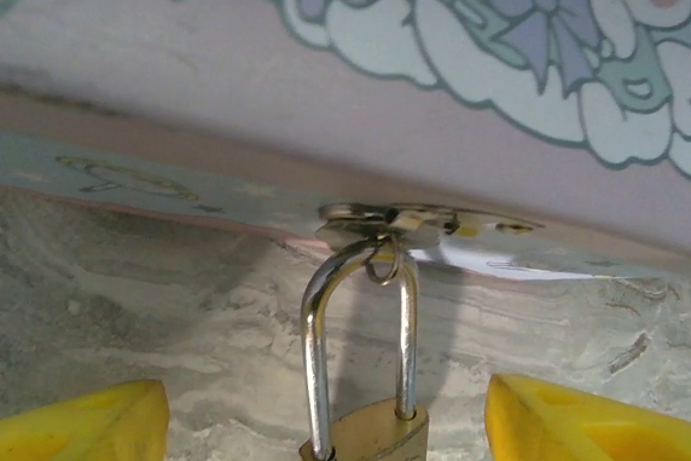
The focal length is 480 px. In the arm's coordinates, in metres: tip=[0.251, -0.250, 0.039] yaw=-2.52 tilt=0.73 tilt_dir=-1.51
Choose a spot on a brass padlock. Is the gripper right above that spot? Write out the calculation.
Brass padlock: pixel (366, 456)
Spot straight below the gripper: (281, 384)
Offset right in the image ≈ 0.010 m
Offset up in the image ≈ -0.012 m
Image right, in the arm's axes = (cos(yaw), sin(yaw)) = (cos(-2.52), sin(-2.52)) = (-0.813, -0.582)
Image up, in the arm's axes = (-sin(yaw), cos(yaw)) = (0.582, -0.813)
Move = offset right × image right + offset up × image up = 0.010 × (-0.813, -0.582) + (-0.012) × (0.582, -0.813) = (-0.015, 0.004) m
Target = tip + move = (0.251, -0.250) + (-0.015, 0.004) = (0.236, -0.246) m
Length of the move = √((-0.015)² + 0.004²) = 0.016 m
Lined up (within 0.02 m)? 0.016 < 0.02, so yes
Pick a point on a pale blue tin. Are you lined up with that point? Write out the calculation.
Pale blue tin: pixel (288, 79)
Spot straight below the gripper: (281, 384)
Offset right in the image ≈ -0.028 m
Offset up in the image ≈ 0.040 m
Image right, in the arm's axes = (cos(yaw), sin(yaw)) = (cos(-2.52), sin(-2.52)) = (-0.813, -0.582)
Image up, in the arm's axes = (-sin(yaw), cos(yaw)) = (0.582, -0.813)
Move = offset right × image right + offset up × image up = -0.028 × (-0.813, -0.582) + 0.040 × (0.582, -0.813) = (0.046, -0.016) m
Target = tip + move = (0.251, -0.250) + (0.046, -0.016) = (0.297, -0.266) m
Length of the move = √(0.046² + (-0.016)²) = 0.049 m
Lined up (within 0.02 m)? 0.049 ≥ 0.02, so no
